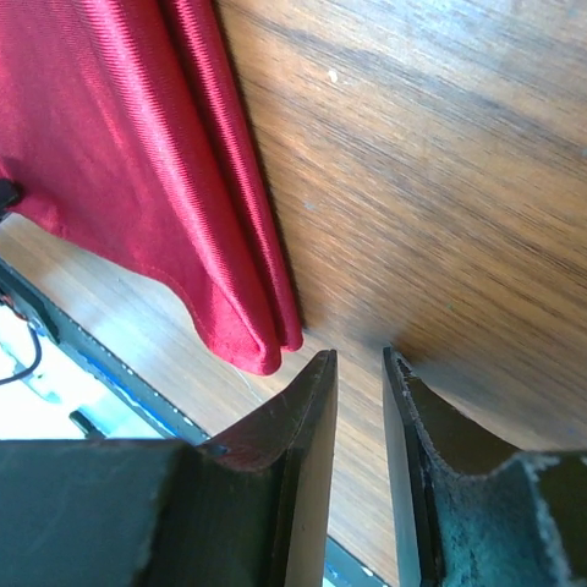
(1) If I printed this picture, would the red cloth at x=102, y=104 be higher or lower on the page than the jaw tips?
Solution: higher
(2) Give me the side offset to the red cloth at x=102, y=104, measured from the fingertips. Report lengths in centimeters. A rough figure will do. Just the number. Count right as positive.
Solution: -8
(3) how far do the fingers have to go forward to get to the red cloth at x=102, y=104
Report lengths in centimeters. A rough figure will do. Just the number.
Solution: 6
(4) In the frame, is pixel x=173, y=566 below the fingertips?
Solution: yes
